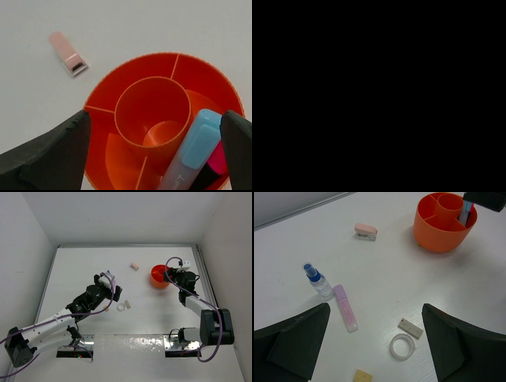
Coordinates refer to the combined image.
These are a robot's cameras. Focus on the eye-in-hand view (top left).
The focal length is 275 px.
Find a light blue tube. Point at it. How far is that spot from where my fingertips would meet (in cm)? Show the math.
Where the fingertips would meet: at (155, 118), depth ≈ 14.9 cm
Light blue tube: at (187, 168), depth ≈ 20.6 cm
Ahead = object depth - fingertip depth = 20.6 - 14.9 = 5.7 cm
Right of the fingertips ≈ 2.3 cm
Down from the fingertips ≈ 4.7 cm
Straight-line distance = √(ahead² + right² + down²) = √(5.7² + 2.3² + 4.7²) = 7.7 cm
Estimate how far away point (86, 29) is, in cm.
44.8
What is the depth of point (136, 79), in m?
0.289
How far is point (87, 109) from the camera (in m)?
0.257
